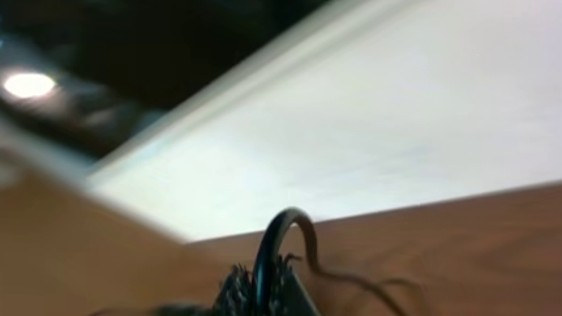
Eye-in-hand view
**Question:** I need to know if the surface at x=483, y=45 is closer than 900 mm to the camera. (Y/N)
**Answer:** Y.

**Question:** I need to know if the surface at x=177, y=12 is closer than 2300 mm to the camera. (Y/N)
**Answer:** Y.

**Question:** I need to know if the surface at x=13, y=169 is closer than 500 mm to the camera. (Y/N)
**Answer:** N.

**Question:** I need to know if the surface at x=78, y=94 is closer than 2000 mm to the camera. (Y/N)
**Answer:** Y.

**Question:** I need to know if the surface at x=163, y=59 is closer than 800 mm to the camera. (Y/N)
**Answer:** N.

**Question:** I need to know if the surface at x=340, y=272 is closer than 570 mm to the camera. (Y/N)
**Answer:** N.

